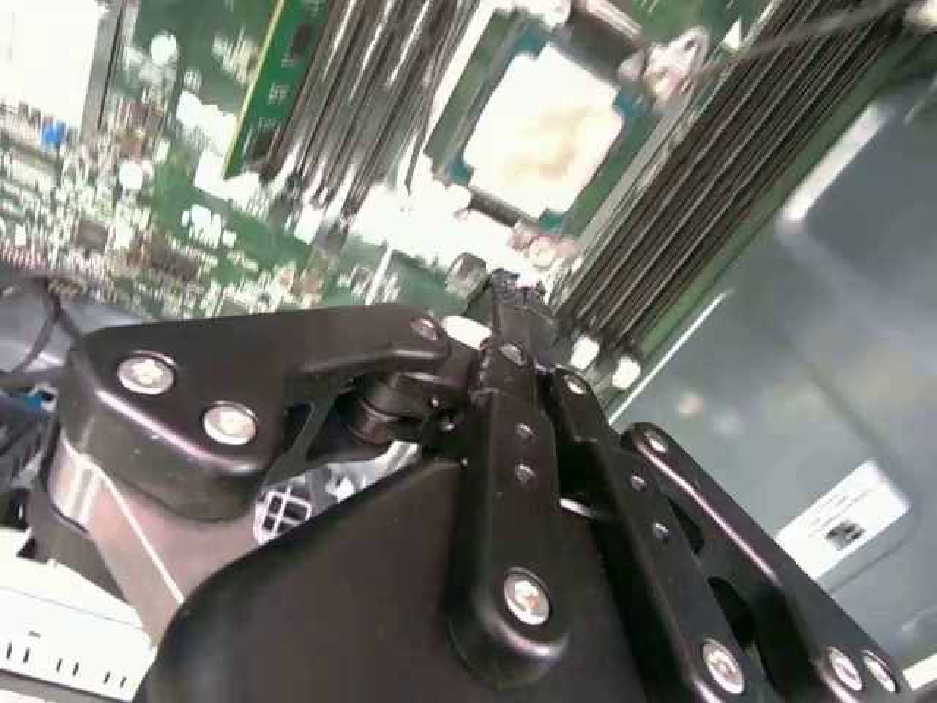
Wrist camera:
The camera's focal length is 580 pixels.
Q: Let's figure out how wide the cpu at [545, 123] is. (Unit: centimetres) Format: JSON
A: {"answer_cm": 4.3}
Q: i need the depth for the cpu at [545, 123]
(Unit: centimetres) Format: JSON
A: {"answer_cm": 19.2}
